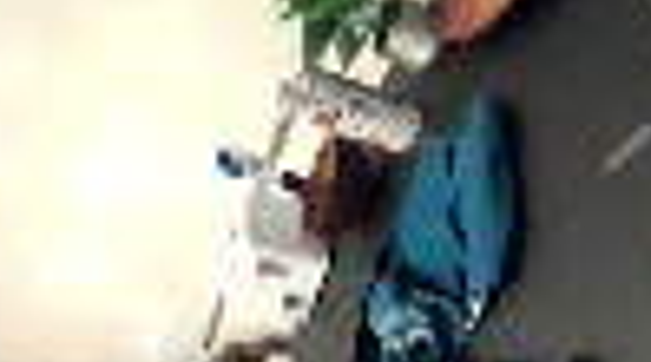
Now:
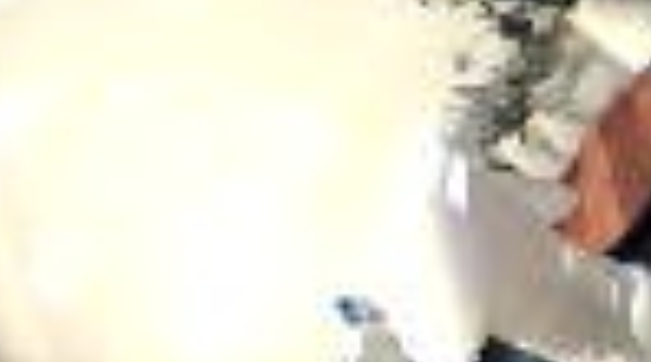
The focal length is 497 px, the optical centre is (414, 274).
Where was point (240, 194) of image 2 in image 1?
[92, 68]
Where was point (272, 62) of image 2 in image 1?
out of view
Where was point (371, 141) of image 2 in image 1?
out of view
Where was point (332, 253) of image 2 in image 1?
[200, 116]
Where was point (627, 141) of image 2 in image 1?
out of view
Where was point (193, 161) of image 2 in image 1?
[38, 41]
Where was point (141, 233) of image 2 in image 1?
out of view
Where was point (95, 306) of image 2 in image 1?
out of view
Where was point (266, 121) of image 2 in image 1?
out of view
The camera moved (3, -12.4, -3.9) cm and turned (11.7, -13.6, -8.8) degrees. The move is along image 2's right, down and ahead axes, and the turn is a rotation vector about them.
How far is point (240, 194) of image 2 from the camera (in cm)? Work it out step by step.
Same point in image 1: (92, 68)
Lens distortion: too large to triangulate
Depth ≈ 113.4 cm
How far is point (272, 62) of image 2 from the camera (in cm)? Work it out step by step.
Same point in image 1: out of view, so can't triangulate
Depth ≈ 87.7 cm
